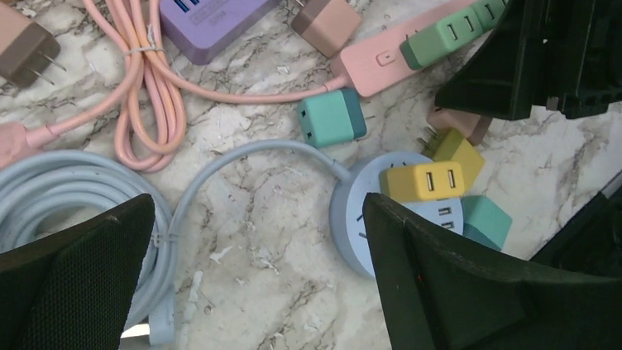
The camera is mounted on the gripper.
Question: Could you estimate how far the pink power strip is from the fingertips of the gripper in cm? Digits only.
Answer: 19.1

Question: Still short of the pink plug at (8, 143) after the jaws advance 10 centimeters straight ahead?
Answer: No.

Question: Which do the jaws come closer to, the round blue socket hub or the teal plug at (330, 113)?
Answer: teal plug

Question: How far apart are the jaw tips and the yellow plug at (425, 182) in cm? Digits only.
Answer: 14.0

